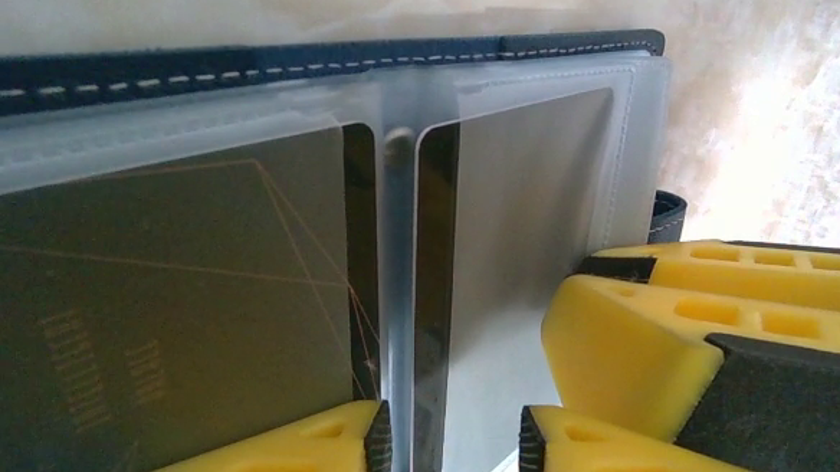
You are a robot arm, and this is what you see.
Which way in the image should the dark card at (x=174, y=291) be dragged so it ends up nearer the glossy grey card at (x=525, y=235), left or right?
Right.
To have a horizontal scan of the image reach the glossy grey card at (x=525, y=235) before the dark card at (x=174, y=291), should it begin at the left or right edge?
Right.
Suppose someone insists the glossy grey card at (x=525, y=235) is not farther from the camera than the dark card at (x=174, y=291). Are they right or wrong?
Wrong.
